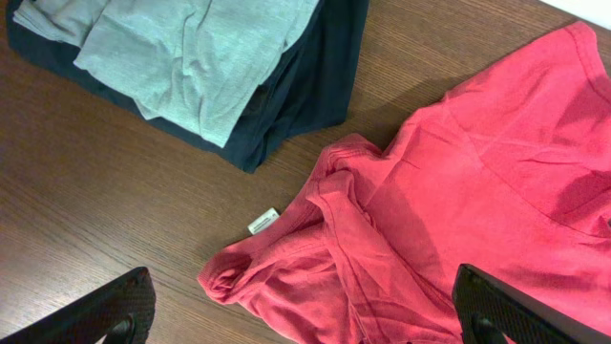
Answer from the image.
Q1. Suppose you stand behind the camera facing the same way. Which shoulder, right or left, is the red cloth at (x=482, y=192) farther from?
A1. Left.

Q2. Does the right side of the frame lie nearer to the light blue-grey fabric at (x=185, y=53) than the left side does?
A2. No.

